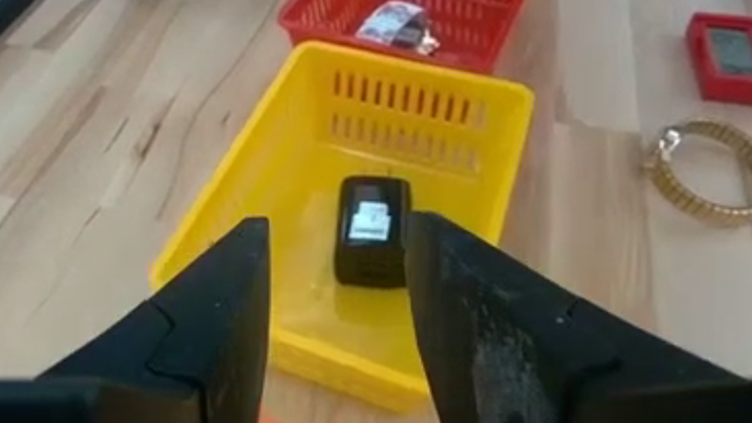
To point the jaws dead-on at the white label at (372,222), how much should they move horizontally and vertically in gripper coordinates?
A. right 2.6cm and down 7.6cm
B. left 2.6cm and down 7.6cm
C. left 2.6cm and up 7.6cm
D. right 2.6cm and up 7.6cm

A. right 2.6cm and down 7.6cm

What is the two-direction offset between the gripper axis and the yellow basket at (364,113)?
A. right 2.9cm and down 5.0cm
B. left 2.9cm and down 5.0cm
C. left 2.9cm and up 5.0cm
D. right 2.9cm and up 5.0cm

A. right 2.9cm and down 5.0cm

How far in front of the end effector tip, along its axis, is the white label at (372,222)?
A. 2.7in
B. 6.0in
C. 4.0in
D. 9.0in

B. 6.0in

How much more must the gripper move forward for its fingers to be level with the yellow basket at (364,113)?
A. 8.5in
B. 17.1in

A. 8.5in

